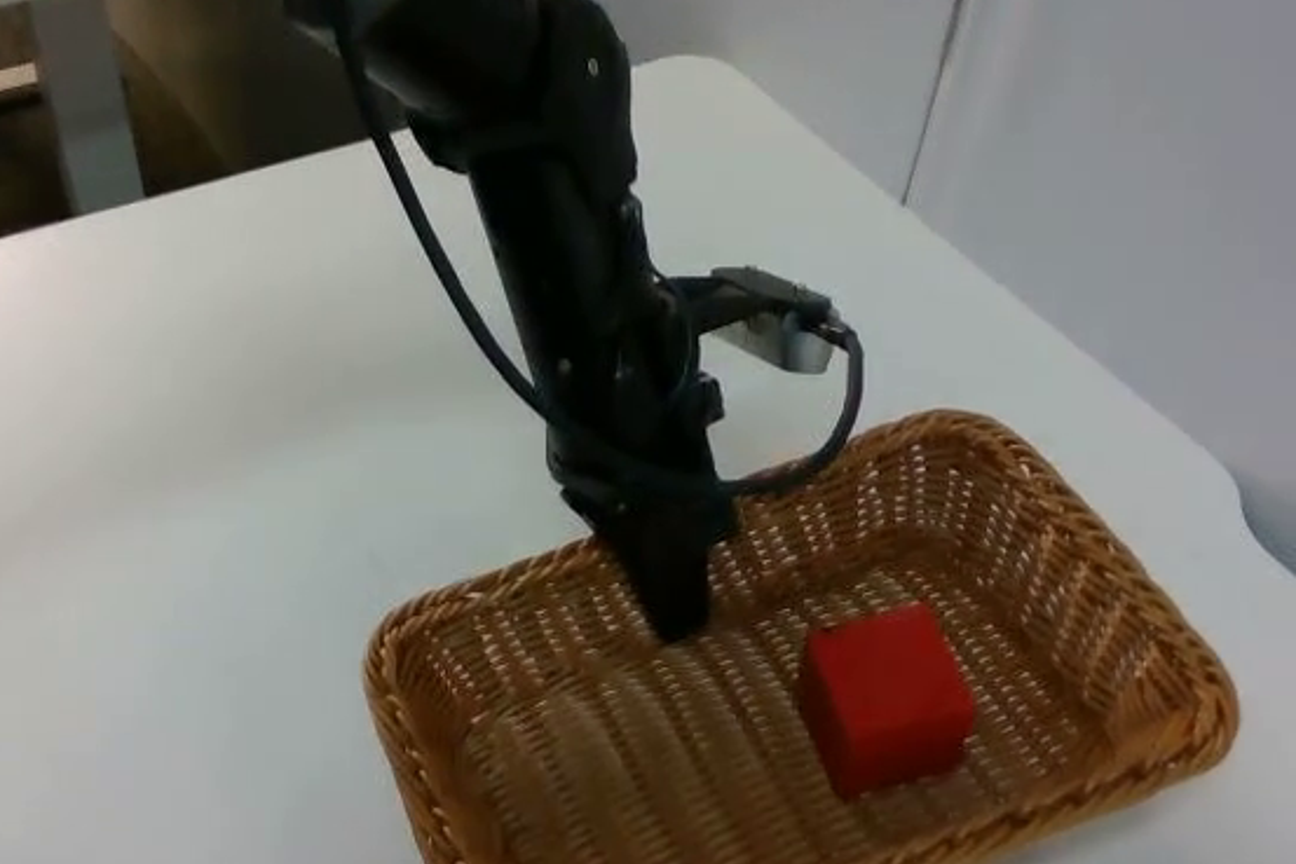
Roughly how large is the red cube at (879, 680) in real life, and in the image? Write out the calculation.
Actual size: about 6.8 cm
Edge pixels: (863, 622), (907, 779)
Size in pixels = sqrt((907 - 863)^2 + (779 - 622)^2) = 163 px
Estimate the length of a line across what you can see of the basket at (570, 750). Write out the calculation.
Actual size: about 31.5 cm
Edge pixels: (419, 848), (1149, 578)
Size in pixels = sqrt((1149 - 419)^2 + (848 - 578)^2) = 778 px
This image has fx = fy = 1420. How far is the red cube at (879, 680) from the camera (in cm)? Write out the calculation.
Depth = focal length * actual size / size in pixels = 1420 * 6.8 / 163 = 59.2 cm
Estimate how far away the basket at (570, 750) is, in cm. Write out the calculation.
Depth = focal length * actual size / size in pixels = 1420 * 31.5 / 778 = 57.5 cm
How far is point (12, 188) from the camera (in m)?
2.11
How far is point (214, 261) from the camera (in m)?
0.83
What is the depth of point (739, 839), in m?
0.58
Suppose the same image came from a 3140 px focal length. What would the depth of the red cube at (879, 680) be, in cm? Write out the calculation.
Depth = focal length * actual size / size in pixels = 3140 * 6.8 / 163 = 131.0 cm
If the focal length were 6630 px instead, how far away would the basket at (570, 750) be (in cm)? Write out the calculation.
Depth = focal length * actual size / size in pixels = 6630 * 31.5 / 778 = 268.4 cm
